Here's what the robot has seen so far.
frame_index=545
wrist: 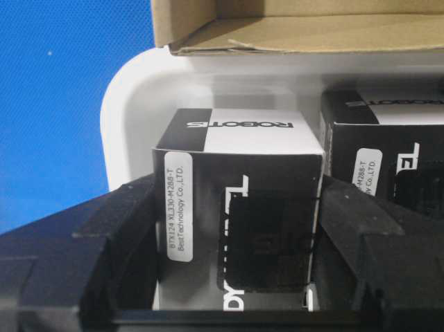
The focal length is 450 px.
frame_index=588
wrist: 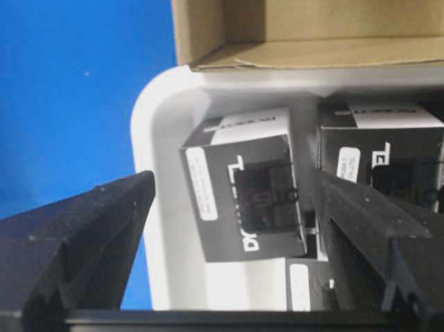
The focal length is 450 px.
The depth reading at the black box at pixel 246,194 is 200 mm.
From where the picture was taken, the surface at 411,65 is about 169 mm away.
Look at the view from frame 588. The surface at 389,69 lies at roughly 183 mm from the camera.
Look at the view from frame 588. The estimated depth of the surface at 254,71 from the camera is 188 mm.
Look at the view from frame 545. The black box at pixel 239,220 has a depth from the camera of 126 mm.
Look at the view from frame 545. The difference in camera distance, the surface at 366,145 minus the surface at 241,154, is 36 mm.
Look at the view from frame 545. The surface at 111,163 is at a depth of 186 mm.
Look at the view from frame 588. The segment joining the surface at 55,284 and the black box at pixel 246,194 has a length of 123 mm.
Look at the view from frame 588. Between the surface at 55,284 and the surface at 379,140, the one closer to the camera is the surface at 55,284.
